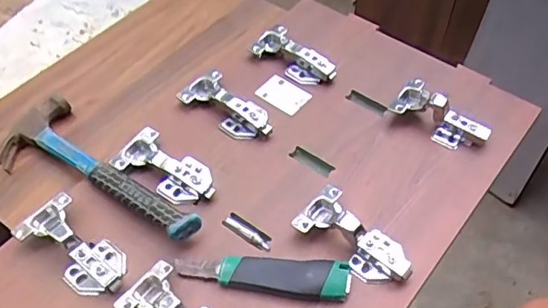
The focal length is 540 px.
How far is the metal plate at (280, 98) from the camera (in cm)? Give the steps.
Edge pixels: (264, 83), (303, 106)
Actual size parallel to the image plane: about 5.7 cm
Apparent size = sqrt((303 - 264)^2 + (106 - 83)^2) = 45 px
Depth = focal length * actual size / apparent size = 540 * 5.7 / 45 = 68.4 cm
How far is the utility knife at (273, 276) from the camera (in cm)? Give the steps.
Edge pixels: (174, 262), (351, 283)
Actual size parallel to the image plane: about 16.7 cm
Apparent size = sqrt((351 - 174)^2 + (283 - 262)^2) = 178 px
Depth = focal length * actual size / apparent size = 540 * 16.7 / 178 = 50.7 cm
